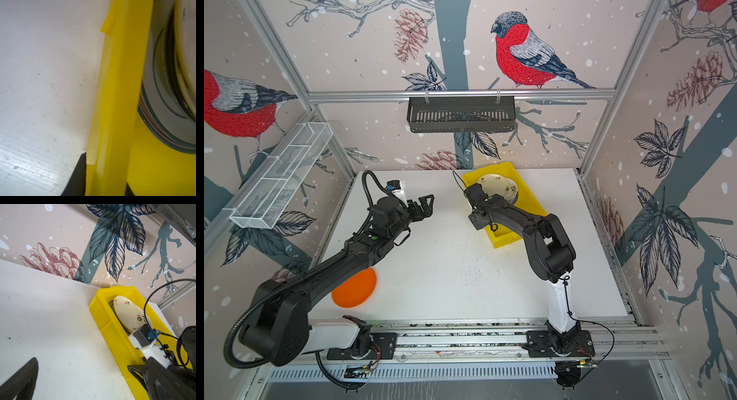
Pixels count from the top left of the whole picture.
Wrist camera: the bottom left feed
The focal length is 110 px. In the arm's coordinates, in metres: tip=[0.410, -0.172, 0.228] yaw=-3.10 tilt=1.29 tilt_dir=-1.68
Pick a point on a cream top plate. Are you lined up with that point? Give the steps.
Cream top plate: pixel (125, 312)
Going straight down, the gripper lands at: (42, 396)
Error right in the image ≈ 0.216 m
Error up in the image ≈ 0.228 m
Image right, in the arm's axes = (cos(yaw), sin(yaw)) = (cos(-3.10), sin(-3.10)) = (-0.999, -0.042)
Image up, in the arm's axes = (-sin(yaw), cos(yaw)) = (0.042, -0.999)
Move = error right × image right + error up × image up = 0.216 × (-0.999, -0.042) + 0.228 × (0.042, -0.999) = (-0.206, -0.237) m
New position = tip + move = (0.410, -0.172) + (-0.206, -0.237) = (0.204, -0.409) m
Length of the move = √((-0.206)² + (-0.237)²) = 0.314 m
Lined up (within 0.02 m)? 0.314 ≥ 0.02, so no
